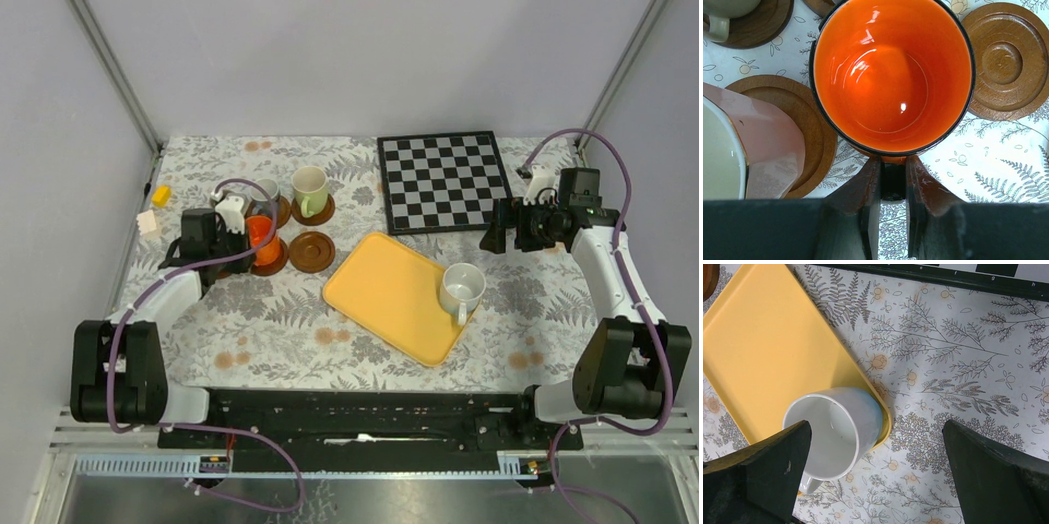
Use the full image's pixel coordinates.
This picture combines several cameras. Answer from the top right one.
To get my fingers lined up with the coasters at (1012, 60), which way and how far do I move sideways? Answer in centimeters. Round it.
Should be 11 cm right.
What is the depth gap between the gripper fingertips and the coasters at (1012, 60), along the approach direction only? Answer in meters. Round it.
About 0.11 m, forward only.
